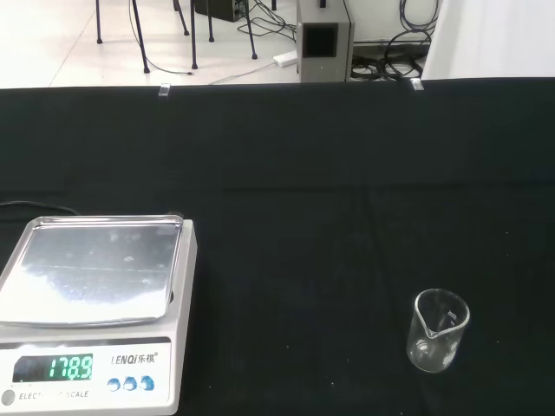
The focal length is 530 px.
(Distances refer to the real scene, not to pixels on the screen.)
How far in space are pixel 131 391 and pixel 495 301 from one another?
423 mm

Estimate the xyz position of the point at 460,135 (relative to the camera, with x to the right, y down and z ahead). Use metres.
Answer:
(0.308, -0.126, 0.912)

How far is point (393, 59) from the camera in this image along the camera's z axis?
8.320 feet

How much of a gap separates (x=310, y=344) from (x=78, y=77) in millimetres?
2295

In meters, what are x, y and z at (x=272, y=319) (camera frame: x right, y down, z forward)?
(-0.008, 0.128, 0.613)

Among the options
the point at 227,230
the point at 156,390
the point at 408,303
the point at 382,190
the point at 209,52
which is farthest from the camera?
the point at 209,52

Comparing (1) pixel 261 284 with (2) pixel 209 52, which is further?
(2) pixel 209 52

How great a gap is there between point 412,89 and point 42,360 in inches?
31.85

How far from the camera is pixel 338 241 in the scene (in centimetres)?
71.1

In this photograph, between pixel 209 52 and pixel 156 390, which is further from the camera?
pixel 209 52

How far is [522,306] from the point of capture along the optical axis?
0.630 metres

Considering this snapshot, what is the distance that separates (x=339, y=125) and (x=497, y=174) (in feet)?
0.896

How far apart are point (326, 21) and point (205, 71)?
0.709 metres

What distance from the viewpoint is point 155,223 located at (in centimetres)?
63.3

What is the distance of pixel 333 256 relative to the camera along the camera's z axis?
0.690 m

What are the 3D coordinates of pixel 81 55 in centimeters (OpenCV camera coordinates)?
(-99.4, -77.0, 268.5)

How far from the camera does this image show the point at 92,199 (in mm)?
777

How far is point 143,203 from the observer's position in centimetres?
77.0

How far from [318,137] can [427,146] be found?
0.598 ft

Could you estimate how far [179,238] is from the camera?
0.614m

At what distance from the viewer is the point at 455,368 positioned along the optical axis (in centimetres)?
56.6

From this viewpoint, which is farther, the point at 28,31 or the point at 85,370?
the point at 28,31

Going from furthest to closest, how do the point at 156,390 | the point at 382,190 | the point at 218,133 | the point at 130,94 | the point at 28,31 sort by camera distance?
the point at 28,31
the point at 130,94
the point at 218,133
the point at 382,190
the point at 156,390
